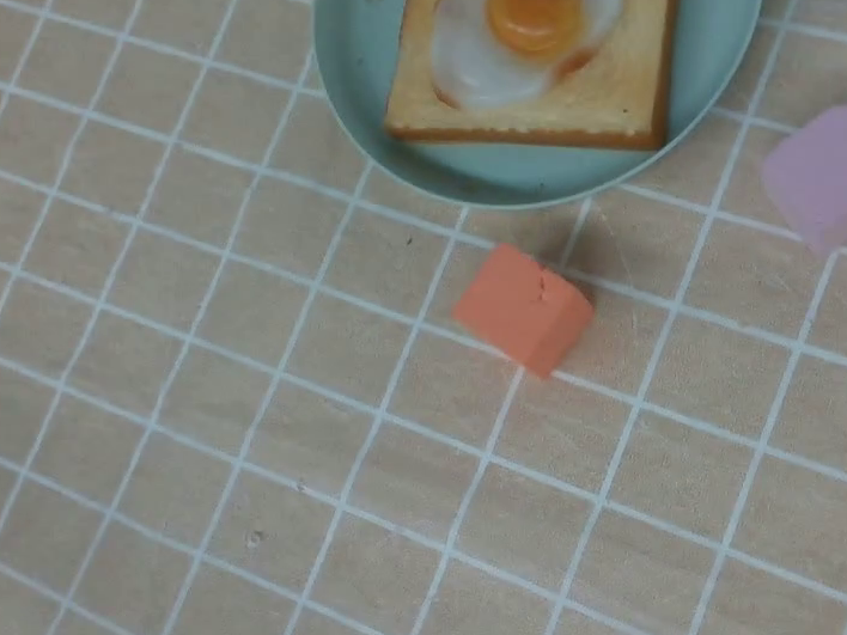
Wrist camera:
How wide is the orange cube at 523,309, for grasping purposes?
~1.7 in
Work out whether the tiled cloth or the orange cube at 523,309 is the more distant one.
the tiled cloth
